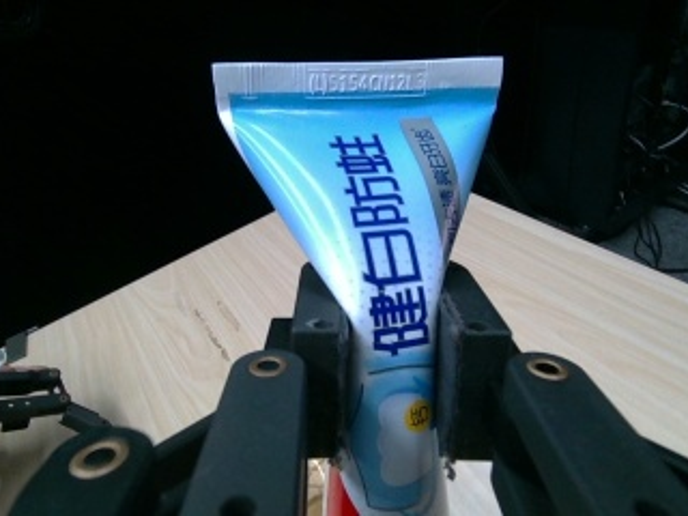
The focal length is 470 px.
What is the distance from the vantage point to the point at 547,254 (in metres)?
0.447

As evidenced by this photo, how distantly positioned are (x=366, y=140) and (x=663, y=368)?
339 millimetres

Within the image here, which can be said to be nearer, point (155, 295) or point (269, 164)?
point (269, 164)

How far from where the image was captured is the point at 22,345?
49.4 cm

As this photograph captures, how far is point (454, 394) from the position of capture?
7.5cm

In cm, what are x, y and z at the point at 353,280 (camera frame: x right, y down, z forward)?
(0.2, 0.4, 8.0)

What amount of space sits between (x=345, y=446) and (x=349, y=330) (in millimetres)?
21

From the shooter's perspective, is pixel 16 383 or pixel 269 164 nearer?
pixel 269 164

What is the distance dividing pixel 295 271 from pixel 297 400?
444 mm

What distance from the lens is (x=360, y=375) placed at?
80 millimetres

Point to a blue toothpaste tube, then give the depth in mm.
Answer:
(385, 239), 83 mm

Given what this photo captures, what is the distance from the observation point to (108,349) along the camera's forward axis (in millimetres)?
462

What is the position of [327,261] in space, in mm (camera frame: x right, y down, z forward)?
(-3, 1, 83)

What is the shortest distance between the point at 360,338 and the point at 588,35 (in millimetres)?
1329

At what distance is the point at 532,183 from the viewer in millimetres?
1472

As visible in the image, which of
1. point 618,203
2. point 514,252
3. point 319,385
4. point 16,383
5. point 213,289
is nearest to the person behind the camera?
point 319,385

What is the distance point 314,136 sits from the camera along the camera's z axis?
0.091 metres

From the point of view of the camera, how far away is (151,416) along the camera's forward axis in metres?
0.384
